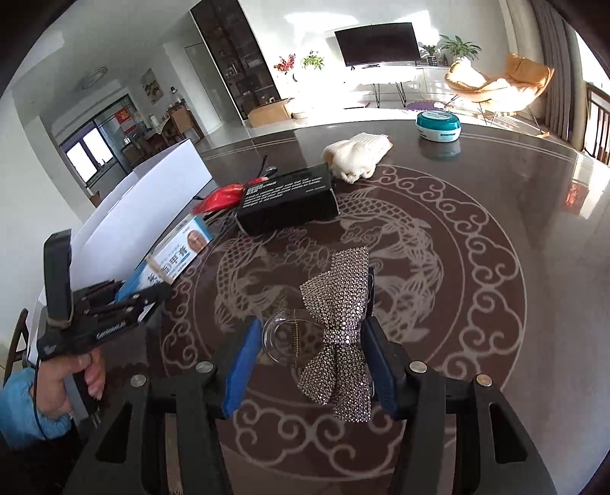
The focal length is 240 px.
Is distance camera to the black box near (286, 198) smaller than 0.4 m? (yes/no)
Yes

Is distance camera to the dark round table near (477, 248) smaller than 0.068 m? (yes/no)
No

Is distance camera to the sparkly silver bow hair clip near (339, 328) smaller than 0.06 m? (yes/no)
No

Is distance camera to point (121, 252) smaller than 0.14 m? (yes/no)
No

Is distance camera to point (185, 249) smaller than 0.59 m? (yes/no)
Yes

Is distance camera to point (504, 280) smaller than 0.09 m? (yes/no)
No

